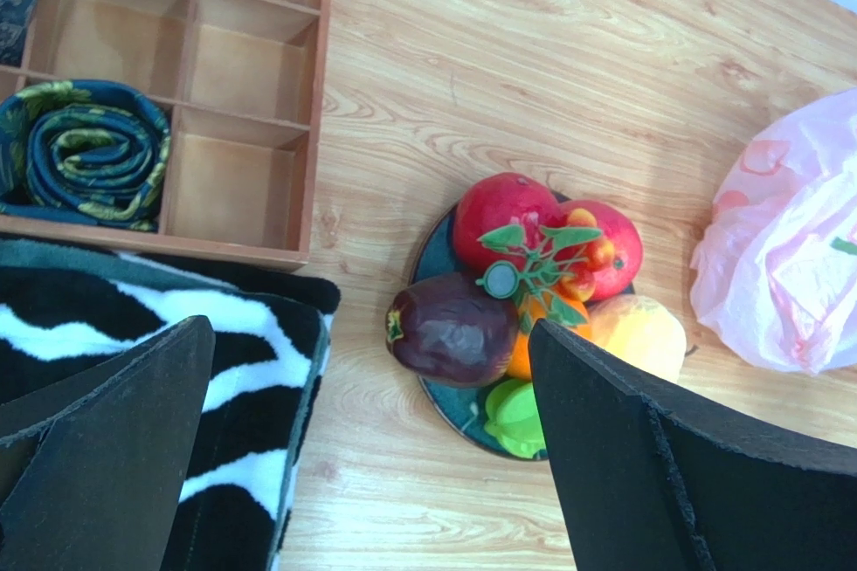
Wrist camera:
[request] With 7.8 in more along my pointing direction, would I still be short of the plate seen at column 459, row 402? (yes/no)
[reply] no
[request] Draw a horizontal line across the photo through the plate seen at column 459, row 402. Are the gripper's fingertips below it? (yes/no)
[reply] no
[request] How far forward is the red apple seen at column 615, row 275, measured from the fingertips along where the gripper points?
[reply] 6.9 in
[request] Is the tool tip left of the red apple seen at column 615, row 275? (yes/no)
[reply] yes
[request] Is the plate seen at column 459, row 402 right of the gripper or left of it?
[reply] right
